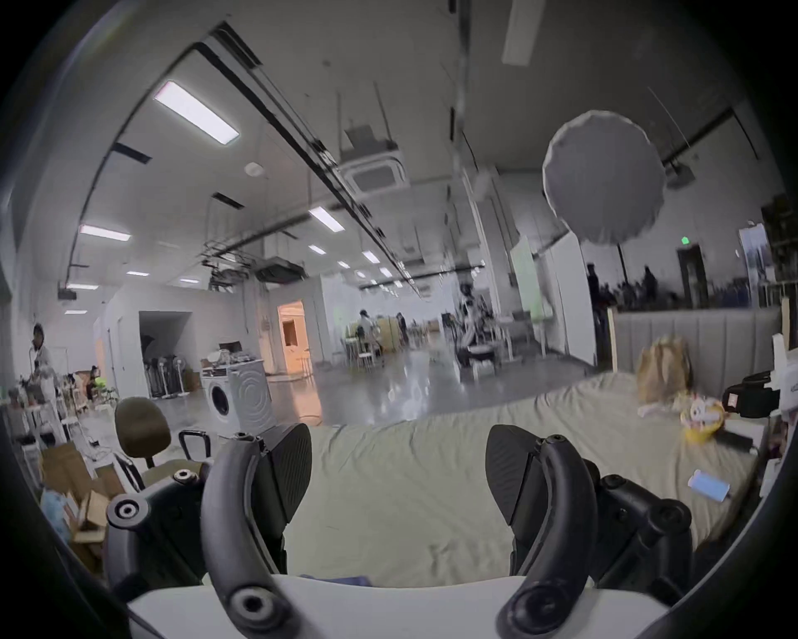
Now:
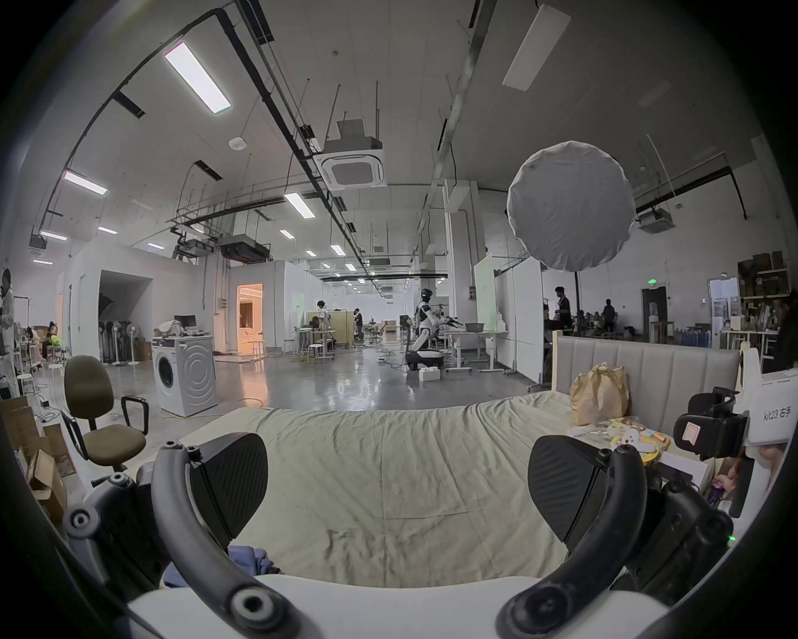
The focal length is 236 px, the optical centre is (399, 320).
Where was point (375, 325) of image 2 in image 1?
[418, 327]
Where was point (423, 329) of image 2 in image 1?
[470, 324]
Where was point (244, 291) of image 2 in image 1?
[284, 311]
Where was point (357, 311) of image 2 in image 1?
[399, 315]
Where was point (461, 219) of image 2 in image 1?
[488, 206]
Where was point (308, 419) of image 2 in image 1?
[379, 431]
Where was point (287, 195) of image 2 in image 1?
[312, 211]
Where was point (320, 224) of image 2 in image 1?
[350, 234]
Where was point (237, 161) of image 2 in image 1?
[256, 187]
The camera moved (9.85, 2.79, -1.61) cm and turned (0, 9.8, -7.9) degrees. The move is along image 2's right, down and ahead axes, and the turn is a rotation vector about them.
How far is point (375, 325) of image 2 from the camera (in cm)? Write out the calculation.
Same point in image 1: (418, 327)
Lens distortion: small
Corrected for the turn = (418, 327) rotated by (0, -9.8, 7.9) degrees = (377, 327)
Parallax in x = 377 - 375 = 2 px, too small to triangulate
Depth ~ 789.1 cm
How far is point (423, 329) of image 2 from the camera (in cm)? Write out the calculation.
Same point in image 1: (470, 324)
Lens distortion: small
Corrected for the turn = (470, 324) rotated by (0, -9.8, 7.9) degrees = (427, 331)
Parallax in x = 427 - 423 = 4 px, too small to triangulate
Depth ~ 450.8 cm
